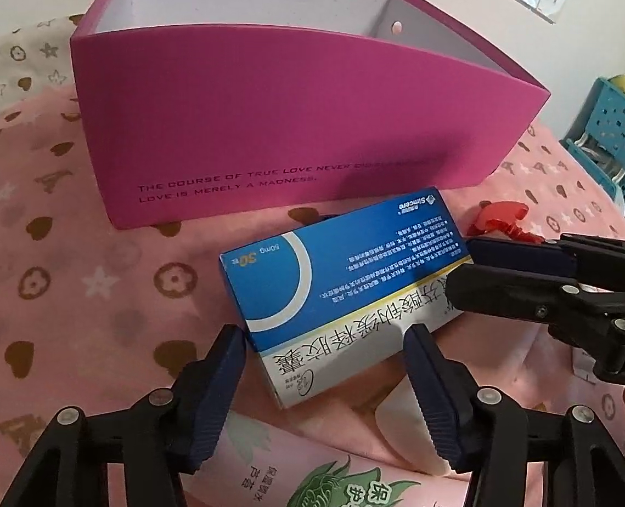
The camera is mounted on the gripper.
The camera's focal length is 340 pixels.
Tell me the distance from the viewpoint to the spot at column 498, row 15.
approx. 372mm

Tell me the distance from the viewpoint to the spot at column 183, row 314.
approx. 139mm

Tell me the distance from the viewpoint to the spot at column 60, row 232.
approx. 145mm

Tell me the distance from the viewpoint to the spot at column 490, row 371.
approx. 147mm

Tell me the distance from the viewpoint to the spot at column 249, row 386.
approx. 127mm

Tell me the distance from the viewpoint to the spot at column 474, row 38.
approx. 228mm

